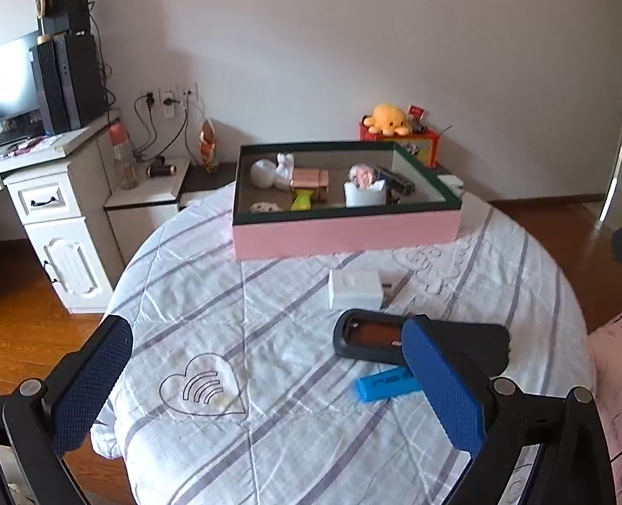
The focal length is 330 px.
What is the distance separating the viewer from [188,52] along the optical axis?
109.6 centimetres

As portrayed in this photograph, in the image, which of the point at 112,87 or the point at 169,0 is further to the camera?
the point at 112,87

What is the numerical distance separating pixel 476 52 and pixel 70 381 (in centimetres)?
188.7

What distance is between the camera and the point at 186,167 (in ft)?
4.204

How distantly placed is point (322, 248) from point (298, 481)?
0.252m

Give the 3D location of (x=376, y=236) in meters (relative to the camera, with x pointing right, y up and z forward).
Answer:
(0.076, 0.018, 0.376)

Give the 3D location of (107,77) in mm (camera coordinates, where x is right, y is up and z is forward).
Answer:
(-868, 754, 1061)

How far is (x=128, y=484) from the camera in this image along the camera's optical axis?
65.3 centimetres

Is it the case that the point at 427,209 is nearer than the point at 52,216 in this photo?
Yes

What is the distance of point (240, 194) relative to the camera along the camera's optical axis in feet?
1.354

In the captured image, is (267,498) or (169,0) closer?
(267,498)

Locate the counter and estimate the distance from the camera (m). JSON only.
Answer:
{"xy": [272, 430], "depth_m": 0.206}

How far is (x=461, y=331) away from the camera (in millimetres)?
234

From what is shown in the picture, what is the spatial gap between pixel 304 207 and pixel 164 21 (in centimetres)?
119.8

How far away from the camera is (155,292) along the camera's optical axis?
30.8 centimetres

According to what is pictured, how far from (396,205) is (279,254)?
0.474 ft

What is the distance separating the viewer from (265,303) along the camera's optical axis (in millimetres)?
310

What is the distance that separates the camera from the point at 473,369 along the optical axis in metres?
0.081
